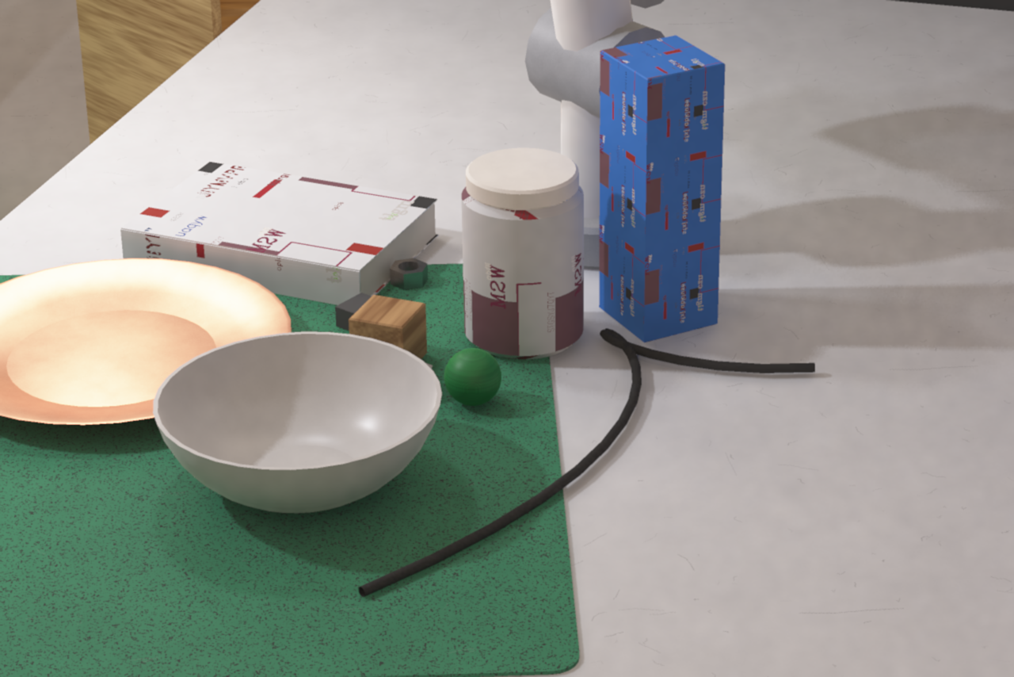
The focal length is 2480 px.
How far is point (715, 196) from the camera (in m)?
1.78
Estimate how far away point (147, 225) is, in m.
1.92
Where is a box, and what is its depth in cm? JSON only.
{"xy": [660, 186], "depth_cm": 175.2}
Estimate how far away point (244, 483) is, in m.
1.53
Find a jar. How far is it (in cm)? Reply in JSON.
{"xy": [523, 253], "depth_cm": 173.3}
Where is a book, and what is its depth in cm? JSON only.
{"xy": [284, 231], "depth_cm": 190.3}
